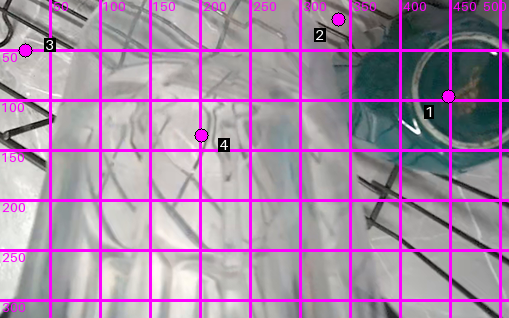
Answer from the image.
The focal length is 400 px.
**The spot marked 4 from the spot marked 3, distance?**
332mm

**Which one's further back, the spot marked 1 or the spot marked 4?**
the spot marked 1

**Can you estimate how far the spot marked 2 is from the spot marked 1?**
152mm

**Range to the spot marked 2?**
312mm

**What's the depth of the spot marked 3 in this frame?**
326mm

